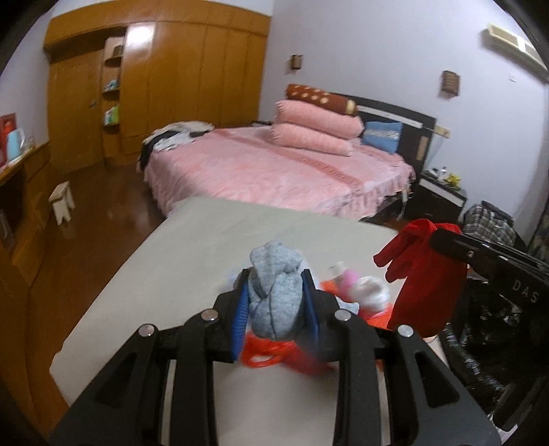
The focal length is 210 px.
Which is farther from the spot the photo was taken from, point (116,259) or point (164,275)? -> Point (116,259) lies farther out.
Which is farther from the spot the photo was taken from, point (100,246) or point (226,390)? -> Point (100,246) lies farther out.
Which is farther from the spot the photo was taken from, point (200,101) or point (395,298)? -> Point (200,101) lies farther out.
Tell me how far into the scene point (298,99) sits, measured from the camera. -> Around 127.4 cm.
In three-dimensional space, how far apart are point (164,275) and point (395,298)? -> Approximately 41.1 cm.
